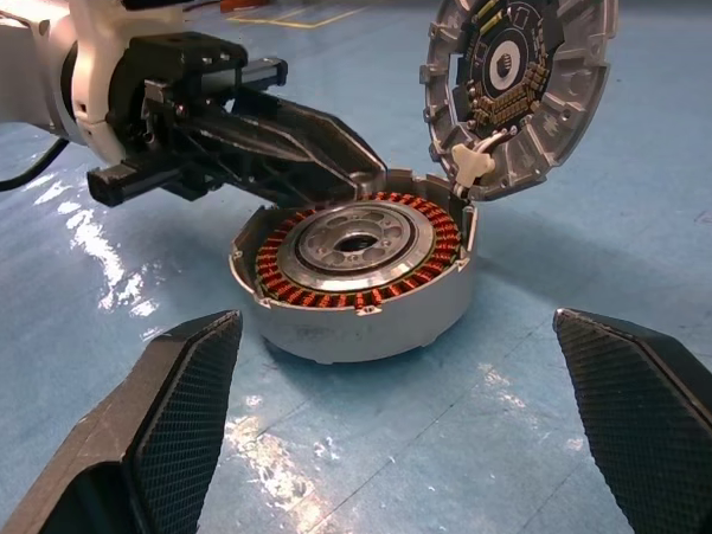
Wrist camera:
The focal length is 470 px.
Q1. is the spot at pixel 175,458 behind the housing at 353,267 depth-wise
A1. No

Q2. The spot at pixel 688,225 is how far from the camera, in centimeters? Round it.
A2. 21cm or so.

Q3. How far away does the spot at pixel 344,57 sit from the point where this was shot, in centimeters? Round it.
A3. The spot at pixel 344,57 sits about 53cm away.

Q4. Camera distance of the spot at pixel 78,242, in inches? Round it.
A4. Somewhere near 11in.

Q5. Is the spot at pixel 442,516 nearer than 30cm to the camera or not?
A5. Yes

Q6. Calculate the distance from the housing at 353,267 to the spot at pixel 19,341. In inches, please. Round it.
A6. ~7in

